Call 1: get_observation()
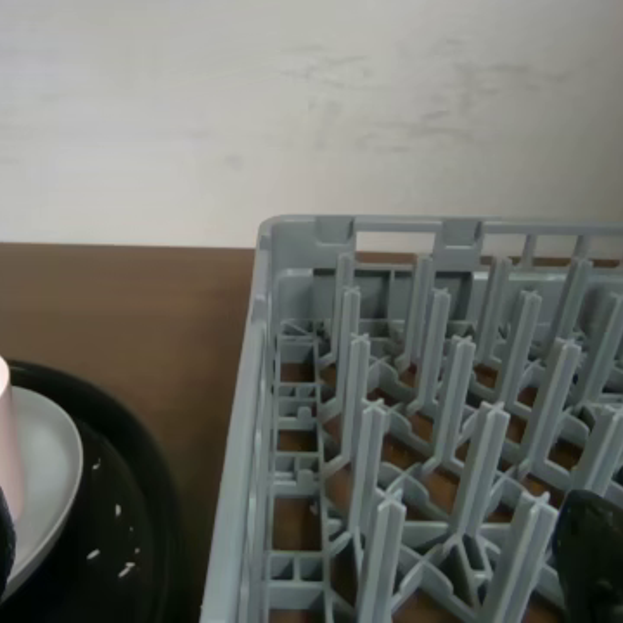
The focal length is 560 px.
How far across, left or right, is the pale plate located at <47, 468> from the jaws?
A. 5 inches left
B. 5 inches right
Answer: A
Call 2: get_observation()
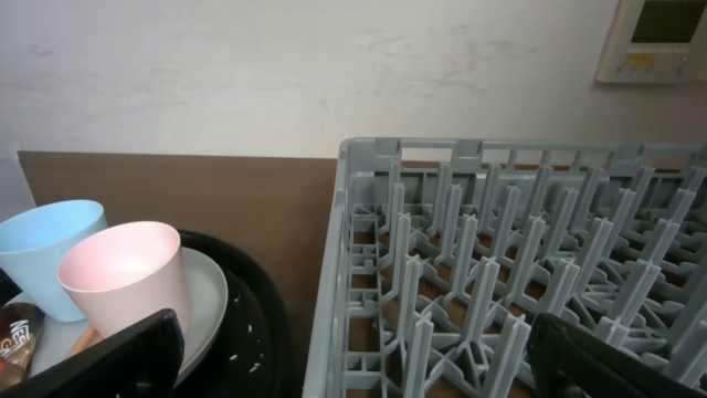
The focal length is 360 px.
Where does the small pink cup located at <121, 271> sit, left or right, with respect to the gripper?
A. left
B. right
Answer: A
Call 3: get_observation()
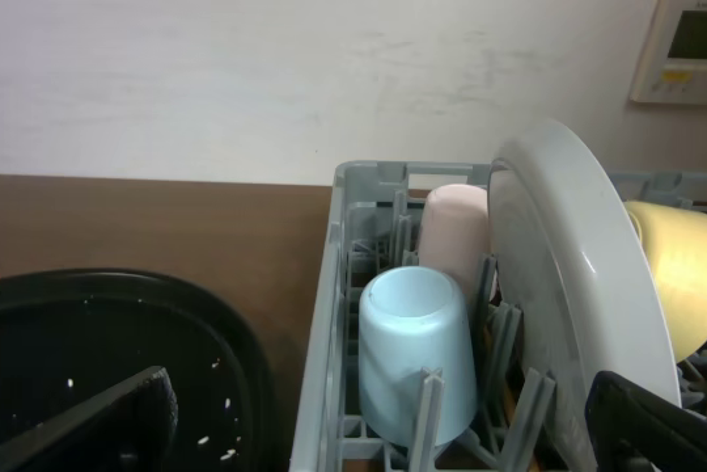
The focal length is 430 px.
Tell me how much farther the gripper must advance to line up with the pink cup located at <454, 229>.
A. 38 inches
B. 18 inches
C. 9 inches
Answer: C
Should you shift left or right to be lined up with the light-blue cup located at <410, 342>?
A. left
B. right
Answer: B
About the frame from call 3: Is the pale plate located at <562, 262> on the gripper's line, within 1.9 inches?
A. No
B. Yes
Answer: A
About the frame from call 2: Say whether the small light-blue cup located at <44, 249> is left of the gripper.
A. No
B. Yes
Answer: B
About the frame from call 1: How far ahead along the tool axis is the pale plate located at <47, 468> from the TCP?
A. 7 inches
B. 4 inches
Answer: A
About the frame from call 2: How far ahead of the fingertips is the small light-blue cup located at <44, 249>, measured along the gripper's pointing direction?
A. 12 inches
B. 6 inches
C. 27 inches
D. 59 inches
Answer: B
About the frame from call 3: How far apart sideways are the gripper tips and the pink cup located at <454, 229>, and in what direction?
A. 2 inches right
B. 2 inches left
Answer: A
